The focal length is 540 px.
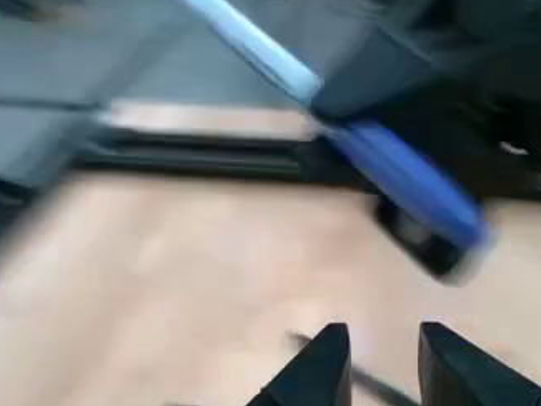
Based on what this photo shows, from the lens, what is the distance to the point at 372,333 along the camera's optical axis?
0.427 m

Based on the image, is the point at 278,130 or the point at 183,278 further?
the point at 278,130

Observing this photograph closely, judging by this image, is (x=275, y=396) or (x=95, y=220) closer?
(x=275, y=396)

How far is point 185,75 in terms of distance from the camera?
3.055 m

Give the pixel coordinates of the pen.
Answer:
(400,188)

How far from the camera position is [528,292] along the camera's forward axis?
0.443 m

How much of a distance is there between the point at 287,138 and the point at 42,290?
0.315 metres

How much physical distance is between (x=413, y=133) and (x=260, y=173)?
0.463 m

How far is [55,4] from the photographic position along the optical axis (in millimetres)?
4219

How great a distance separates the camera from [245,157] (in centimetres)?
63.2

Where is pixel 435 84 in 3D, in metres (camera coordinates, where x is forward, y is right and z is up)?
(0.147, 0.046, 0.033)

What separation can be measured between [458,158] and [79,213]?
50.1cm

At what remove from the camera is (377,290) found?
46.5cm

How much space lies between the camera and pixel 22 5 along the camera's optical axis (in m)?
4.057

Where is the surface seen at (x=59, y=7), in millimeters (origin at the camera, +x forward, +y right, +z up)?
(4155, -1496, 1391)

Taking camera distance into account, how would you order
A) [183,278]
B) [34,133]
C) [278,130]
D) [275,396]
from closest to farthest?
[275,396]
[183,278]
[278,130]
[34,133]

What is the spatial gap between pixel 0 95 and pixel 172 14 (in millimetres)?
1352

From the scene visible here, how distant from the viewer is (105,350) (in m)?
0.442
